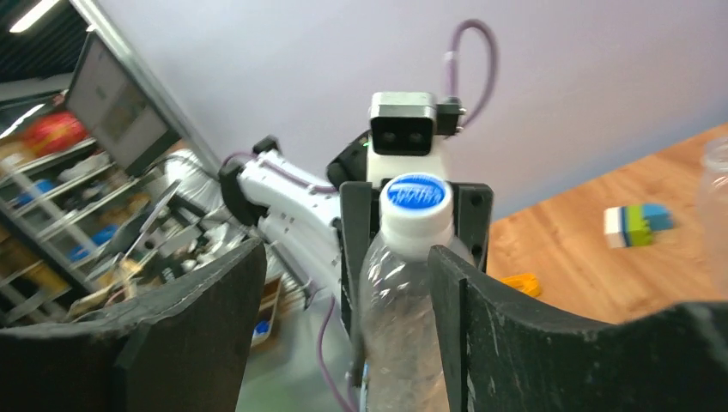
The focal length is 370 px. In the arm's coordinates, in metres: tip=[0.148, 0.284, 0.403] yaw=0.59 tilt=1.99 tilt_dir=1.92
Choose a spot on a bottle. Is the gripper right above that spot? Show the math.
Bottle: at (405, 390)
Going straight down, the gripper lands at: (402, 336)
Error right in the picture ≈ -0.015 m
Error up in the picture ≈ 0.004 m
Picture right, in the arm's axes = (cos(yaw), sin(yaw)) = (cos(0.59), sin(0.59)) = (0.831, 0.556)
Picture up, in the arm's axes = (-sin(yaw), cos(yaw)) = (-0.556, 0.831)
Move = error right × picture right + error up × picture up = -0.015 × (0.831, 0.556) + 0.004 × (-0.556, 0.831) = (-0.015, -0.005) m
New position = tip + move = (0.148, 0.284) + (-0.015, -0.005) = (0.133, 0.279) m
Length of the move = √((-0.015)² + (-0.005)²) = 0.016 m
Lined up (within 0.02 m)? 0.016 < 0.02, so yes
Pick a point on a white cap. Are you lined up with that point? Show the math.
White cap: at (415, 197)
Going straight down, the gripper lands at: (402, 336)
Error right in the picture ≈ 0.034 m
Error up in the picture ≈ 0.011 m
Picture right, in the arm's axes = (cos(yaw), sin(yaw)) = (cos(0.59), sin(0.59)) = (0.831, 0.556)
Picture up, in the arm's axes = (-sin(yaw), cos(yaw)) = (-0.556, 0.831)
Move = error right × picture right + error up × picture up = 0.034 × (0.831, 0.556) + 0.011 × (-0.556, 0.831) = (0.022, 0.028) m
New position = tip + move = (0.148, 0.284) + (0.022, 0.028) = (0.170, 0.312) m
Length of the move = √(0.022² + 0.028²) = 0.036 m
Lined up (within 0.02 m)? 0.036 ≥ 0.02, so no
